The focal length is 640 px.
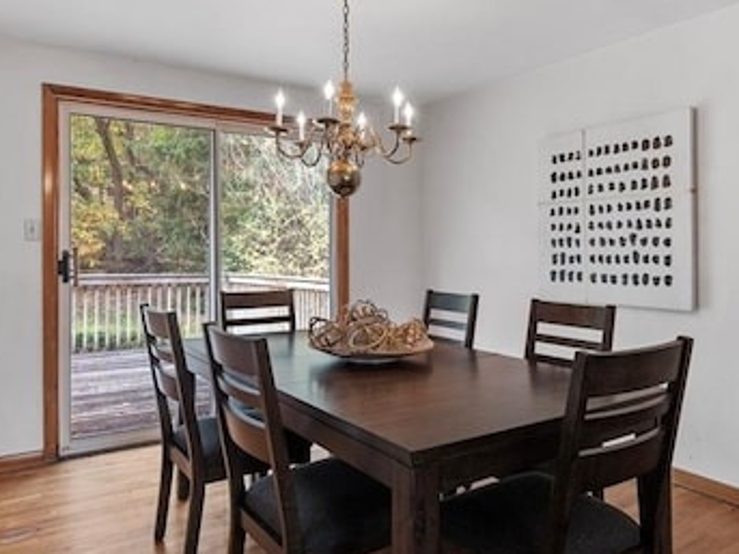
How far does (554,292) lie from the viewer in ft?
12.1

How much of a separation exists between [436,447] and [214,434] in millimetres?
1353

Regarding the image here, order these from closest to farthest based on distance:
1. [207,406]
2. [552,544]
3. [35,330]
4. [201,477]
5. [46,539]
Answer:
1. [552,544]
2. [201,477]
3. [46,539]
4. [35,330]
5. [207,406]

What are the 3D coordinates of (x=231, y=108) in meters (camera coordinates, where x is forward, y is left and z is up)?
(3.99, 0.85, 1.06)

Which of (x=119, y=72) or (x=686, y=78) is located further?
(x=119, y=72)

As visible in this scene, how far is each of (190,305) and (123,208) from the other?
71 cm

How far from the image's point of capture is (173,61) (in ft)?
12.2

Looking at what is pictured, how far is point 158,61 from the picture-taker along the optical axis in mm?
3714

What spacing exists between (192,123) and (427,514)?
10.3 feet

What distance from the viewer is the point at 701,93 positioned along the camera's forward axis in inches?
115

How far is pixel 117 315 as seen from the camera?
385 centimetres

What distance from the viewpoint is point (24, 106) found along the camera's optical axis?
11.3 feet

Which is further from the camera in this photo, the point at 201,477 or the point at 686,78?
the point at 686,78

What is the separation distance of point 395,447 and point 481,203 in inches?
121

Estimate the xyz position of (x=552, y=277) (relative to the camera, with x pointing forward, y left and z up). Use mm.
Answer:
(3686, -1073, 5)

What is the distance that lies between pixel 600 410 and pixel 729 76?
2.12 m

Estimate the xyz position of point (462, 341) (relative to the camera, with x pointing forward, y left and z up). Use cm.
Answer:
(309, -45, -31)

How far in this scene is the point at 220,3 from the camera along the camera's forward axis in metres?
2.82

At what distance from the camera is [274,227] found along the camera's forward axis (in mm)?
4335

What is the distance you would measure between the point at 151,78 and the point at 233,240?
108 cm

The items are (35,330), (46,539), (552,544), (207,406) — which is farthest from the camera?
(207,406)

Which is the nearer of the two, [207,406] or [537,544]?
[537,544]

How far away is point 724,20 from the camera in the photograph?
2796 mm
